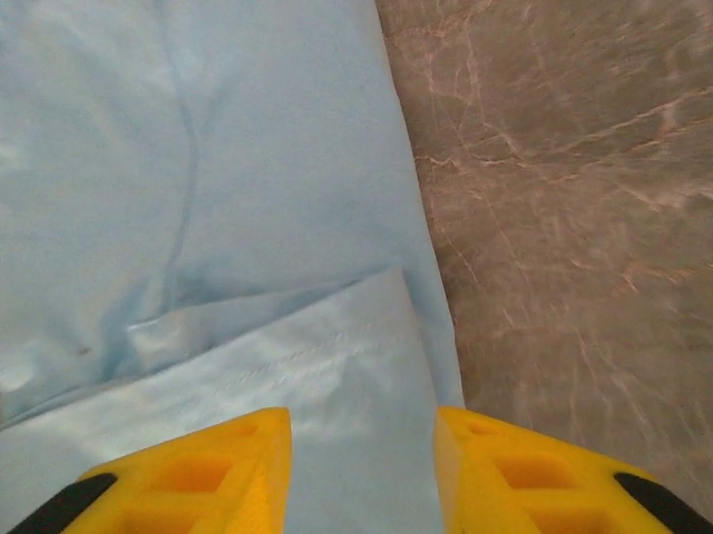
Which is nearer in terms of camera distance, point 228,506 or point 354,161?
point 228,506

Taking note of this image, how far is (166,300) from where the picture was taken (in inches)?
7.24

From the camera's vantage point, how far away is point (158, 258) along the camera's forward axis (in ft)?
0.612

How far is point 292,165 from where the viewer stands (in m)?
0.176

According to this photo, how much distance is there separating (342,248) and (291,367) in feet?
0.162

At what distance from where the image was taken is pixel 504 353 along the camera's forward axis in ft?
0.522

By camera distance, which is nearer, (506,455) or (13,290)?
(506,455)

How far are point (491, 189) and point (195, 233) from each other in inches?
4.78

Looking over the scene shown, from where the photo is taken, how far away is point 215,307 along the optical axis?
17.8 centimetres

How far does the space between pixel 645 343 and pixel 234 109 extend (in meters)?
0.181

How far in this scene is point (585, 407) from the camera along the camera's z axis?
0.154 meters

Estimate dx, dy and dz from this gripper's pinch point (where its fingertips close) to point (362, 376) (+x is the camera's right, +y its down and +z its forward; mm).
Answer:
(0, 7, 68)

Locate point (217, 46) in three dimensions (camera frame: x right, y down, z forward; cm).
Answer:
(-6.1, -9.2, 18.4)

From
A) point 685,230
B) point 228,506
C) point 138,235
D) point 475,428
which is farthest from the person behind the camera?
point 138,235

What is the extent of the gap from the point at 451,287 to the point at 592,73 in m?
0.092

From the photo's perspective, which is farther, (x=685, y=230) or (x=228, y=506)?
(x=685, y=230)

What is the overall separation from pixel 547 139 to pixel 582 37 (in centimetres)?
3.9

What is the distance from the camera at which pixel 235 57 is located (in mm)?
182

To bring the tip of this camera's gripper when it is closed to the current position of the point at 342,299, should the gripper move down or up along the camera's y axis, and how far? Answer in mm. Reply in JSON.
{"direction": "up", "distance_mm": 21}

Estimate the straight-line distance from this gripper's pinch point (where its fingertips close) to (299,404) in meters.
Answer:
0.075

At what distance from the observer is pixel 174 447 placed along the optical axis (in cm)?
7.2

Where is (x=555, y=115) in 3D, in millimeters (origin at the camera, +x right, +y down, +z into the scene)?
(71, -54, 158)

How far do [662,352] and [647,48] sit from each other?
107mm

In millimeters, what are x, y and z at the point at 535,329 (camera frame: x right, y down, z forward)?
(63, 24, 157)

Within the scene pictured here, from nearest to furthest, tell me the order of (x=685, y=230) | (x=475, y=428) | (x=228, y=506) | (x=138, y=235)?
(x=228, y=506)
(x=475, y=428)
(x=685, y=230)
(x=138, y=235)

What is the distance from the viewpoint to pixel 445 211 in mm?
165

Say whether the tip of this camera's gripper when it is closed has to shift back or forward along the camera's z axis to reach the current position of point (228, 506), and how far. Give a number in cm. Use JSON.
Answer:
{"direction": "back", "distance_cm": 3.7}
